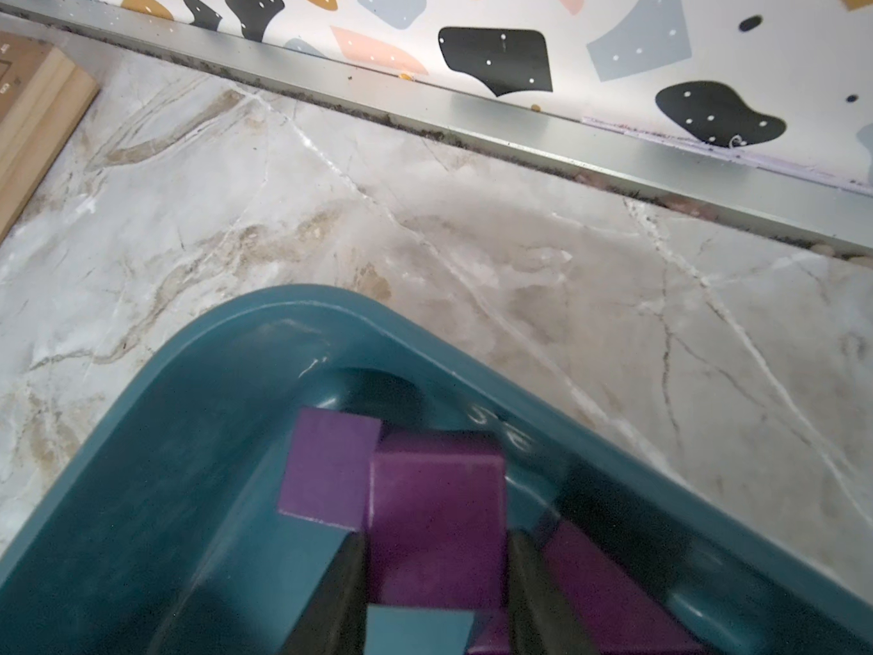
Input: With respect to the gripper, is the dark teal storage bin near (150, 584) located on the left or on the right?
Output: Left.
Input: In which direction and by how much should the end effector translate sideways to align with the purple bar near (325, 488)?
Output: Around 3 centimetres to the left.
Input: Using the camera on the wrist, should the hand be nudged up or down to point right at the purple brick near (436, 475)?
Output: It's up.
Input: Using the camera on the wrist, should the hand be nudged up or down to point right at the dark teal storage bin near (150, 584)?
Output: It's down.
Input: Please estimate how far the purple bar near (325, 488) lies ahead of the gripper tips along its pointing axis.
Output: Approximately 3 centimetres.
